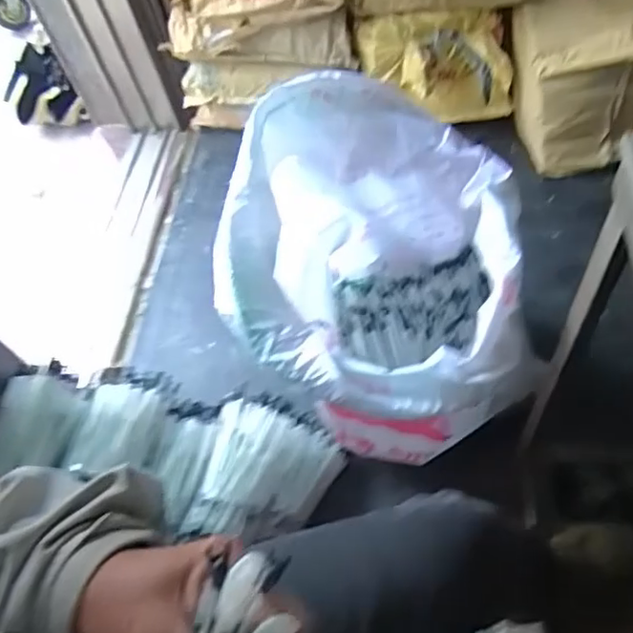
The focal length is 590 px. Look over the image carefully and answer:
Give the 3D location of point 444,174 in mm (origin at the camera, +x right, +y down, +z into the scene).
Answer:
(182, -203, 801)

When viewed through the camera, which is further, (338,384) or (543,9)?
(543,9)

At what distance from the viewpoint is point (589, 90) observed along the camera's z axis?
1267 millimetres

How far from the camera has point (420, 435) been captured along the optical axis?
84.8cm

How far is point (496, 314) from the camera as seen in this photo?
62.4 centimetres

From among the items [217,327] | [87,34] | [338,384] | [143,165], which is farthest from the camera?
[143,165]

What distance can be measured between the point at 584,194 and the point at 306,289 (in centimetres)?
82.1

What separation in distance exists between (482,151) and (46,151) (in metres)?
1.82

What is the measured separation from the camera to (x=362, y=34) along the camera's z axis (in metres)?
1.41

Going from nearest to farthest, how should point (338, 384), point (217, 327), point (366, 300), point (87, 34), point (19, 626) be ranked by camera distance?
point (19, 626), point (338, 384), point (366, 300), point (217, 327), point (87, 34)

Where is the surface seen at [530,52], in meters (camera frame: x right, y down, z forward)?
(0.491, -0.607, 1.259)

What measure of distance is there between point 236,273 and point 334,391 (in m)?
0.16

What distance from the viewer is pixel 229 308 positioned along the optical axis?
0.69 meters

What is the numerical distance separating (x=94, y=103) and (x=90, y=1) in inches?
13.17

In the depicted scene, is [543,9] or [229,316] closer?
[229,316]

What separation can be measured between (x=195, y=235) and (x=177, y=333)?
31.7 cm

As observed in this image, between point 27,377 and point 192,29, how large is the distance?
36.56 inches

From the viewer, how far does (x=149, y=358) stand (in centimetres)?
134.8

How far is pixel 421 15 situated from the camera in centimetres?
137.9

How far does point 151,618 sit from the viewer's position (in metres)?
0.27

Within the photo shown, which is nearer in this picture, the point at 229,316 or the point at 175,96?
the point at 229,316

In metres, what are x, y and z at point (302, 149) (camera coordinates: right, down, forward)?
(-0.018, -0.244, 0.838)

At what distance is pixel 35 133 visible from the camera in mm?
2078
